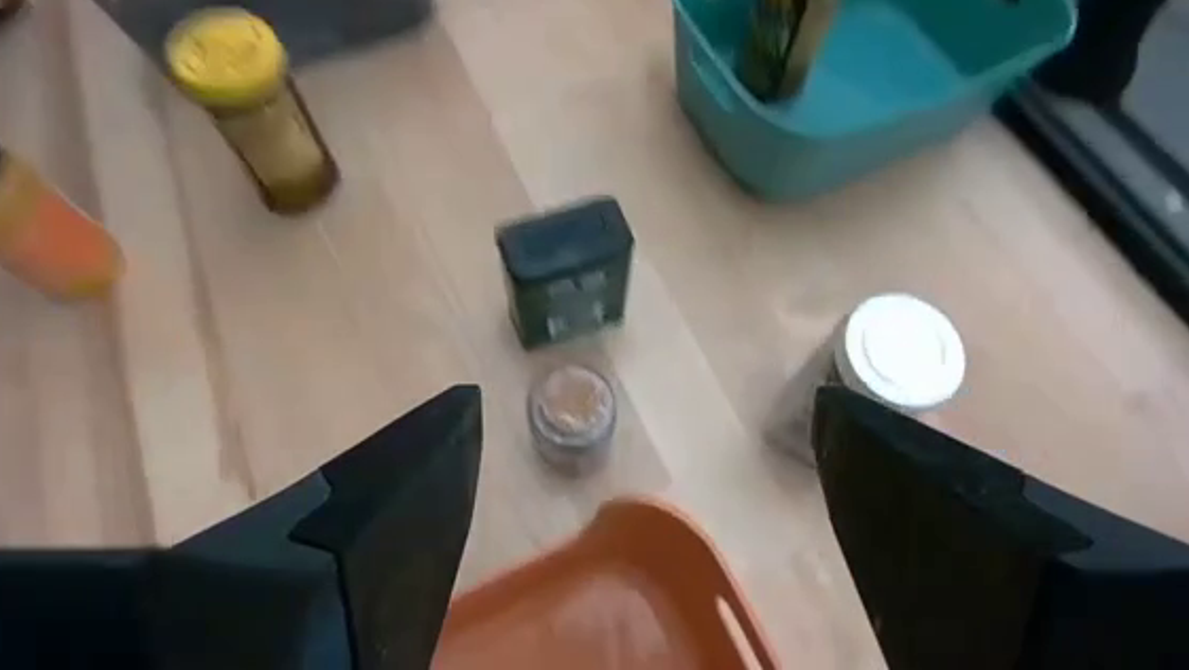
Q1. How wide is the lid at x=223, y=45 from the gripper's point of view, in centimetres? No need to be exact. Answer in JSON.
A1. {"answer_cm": 5}

